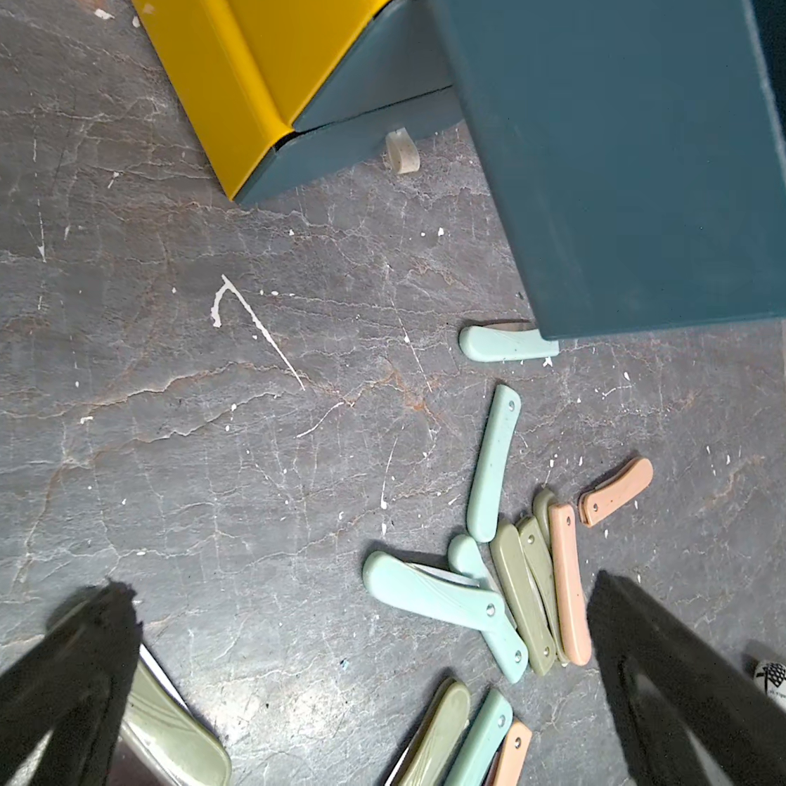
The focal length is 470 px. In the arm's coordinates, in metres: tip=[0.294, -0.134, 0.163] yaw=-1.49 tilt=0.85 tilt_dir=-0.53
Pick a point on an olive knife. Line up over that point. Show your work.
Olive knife: at (177, 732)
Where the gripper would land: (190, 520)
Offset right in the image ~ -0.001 m
Offset up in the image ~ -0.078 m
Image right, in the arm's axes = (cos(yaw), sin(yaw)) = (cos(-1.49), sin(-1.49)) = (0.081, -0.997)
Image up, in the arm's axes = (-sin(yaw), cos(yaw)) = (0.997, 0.081)
Move = offset right * image right + offset up * image up = -0.001 * (0.081, -0.997) + (-0.078) * (0.997, 0.081) = (-0.078, -0.005) m
Goal = tip + move = (0.294, -0.134) + (-0.078, -0.005) = (0.216, -0.139) m
Distance to move = sqrt((-0.078)**2 + (-0.005)**2) = 0.078 m
Lined up already (within 0.02 m)? 0.078 >= 0.02, so no
